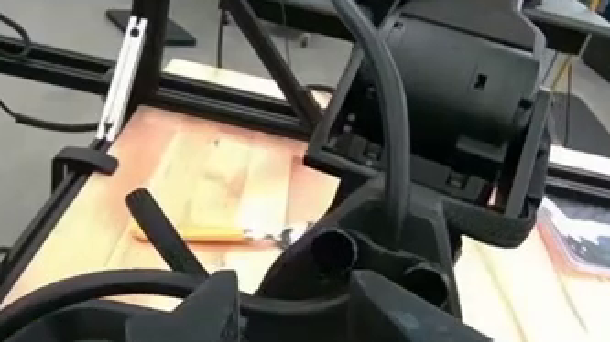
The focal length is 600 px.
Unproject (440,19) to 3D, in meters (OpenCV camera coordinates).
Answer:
(0.053, -0.060, 0.245)

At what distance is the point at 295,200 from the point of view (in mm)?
630

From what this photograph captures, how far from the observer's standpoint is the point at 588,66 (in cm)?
523.5

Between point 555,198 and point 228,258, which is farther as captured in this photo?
point 555,198

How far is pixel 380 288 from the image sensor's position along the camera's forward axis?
0.318 feet

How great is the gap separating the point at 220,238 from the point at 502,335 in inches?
10.11

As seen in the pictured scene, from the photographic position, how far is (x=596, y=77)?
16.416 feet

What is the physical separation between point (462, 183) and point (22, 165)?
2.15 meters

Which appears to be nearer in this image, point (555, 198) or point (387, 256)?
point (387, 256)

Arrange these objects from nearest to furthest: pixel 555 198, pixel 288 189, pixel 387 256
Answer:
pixel 387 256
pixel 288 189
pixel 555 198

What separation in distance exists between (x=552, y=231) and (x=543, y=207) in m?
0.05

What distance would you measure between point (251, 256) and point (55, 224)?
174 millimetres

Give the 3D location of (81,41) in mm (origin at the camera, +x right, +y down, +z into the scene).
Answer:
(-1254, -728, 3235)

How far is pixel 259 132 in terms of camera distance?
0.75 m

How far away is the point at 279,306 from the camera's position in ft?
0.56

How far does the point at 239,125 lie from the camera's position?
748mm

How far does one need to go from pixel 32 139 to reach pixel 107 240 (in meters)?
1.98

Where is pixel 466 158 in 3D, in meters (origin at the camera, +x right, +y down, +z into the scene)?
(0.059, -0.004, 0.225)

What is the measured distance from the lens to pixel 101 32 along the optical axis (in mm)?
3445

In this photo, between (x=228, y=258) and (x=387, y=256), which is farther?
(x=228, y=258)

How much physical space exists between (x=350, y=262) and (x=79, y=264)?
1.159 ft

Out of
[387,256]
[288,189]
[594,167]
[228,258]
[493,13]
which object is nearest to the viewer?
[387,256]

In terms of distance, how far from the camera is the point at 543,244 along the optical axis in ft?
2.21
